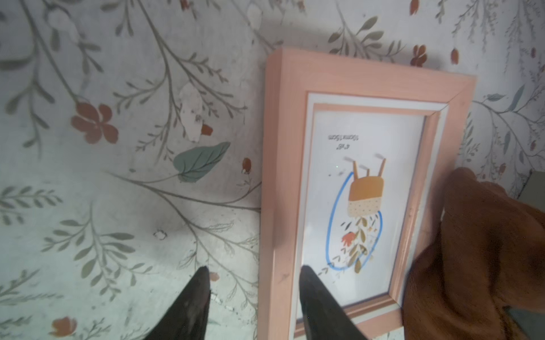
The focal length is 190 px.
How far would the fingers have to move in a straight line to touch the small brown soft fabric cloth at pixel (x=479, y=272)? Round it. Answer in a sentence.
The straight-line distance between the gripper tips and the small brown soft fabric cloth is 14 centimeters.
